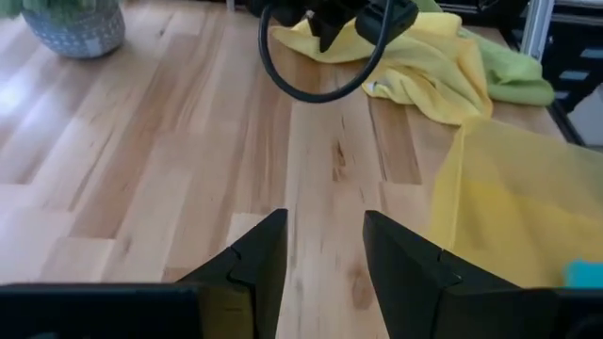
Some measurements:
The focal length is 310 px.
* **shallower of the spot at pixel (566, 223) and the spot at pixel (83, 233):** the spot at pixel (83, 233)
* **range to the spot at pixel (251, 242):** 8 cm
* **point-to-point distance the spot at pixel (47, 185)–the spot at pixel (52, 127):** 7 cm
